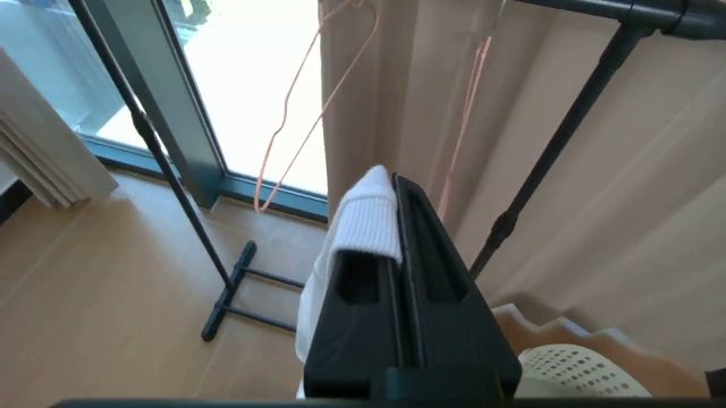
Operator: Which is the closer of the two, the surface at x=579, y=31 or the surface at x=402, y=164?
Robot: Going with the surface at x=579, y=31.
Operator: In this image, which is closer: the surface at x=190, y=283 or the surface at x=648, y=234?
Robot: Looks like the surface at x=648, y=234.
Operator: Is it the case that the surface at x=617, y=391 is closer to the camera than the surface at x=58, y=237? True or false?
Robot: true
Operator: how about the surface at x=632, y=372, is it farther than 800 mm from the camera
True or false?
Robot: true
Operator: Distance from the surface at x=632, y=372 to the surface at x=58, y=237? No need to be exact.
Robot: Somewhere around 2222 mm.
